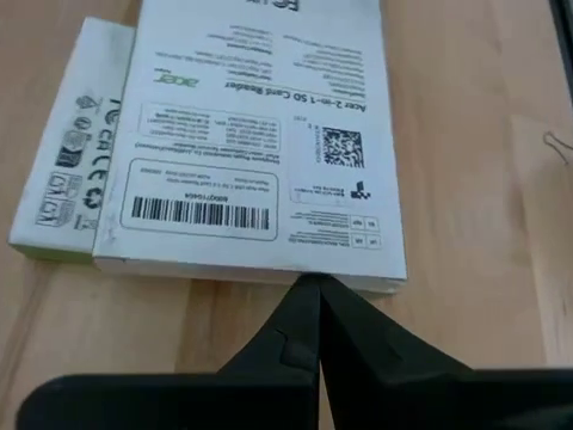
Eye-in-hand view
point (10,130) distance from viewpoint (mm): 130
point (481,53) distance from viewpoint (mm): 217
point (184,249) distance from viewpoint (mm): 104
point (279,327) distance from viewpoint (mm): 72
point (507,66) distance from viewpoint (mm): 219
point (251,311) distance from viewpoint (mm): 131
